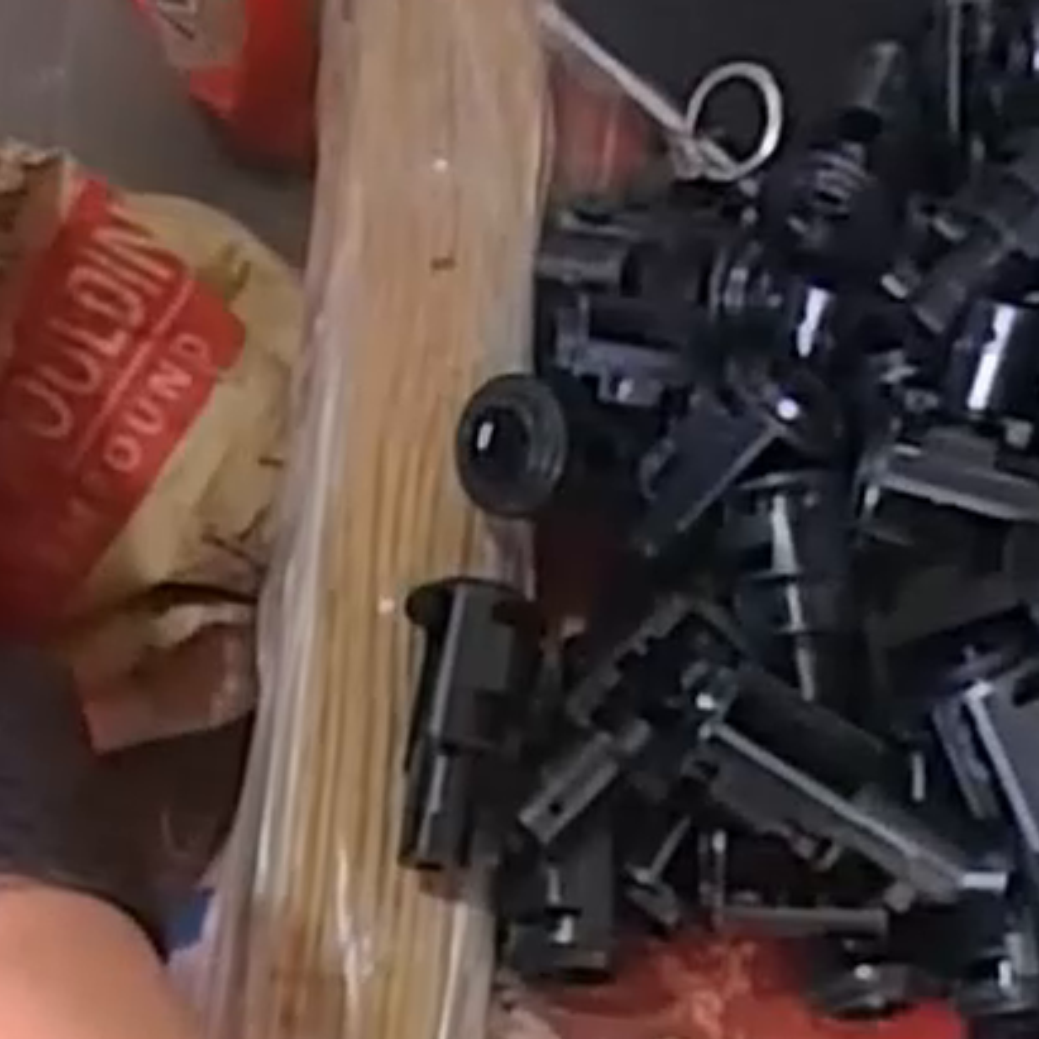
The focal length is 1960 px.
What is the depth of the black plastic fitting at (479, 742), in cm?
36.4
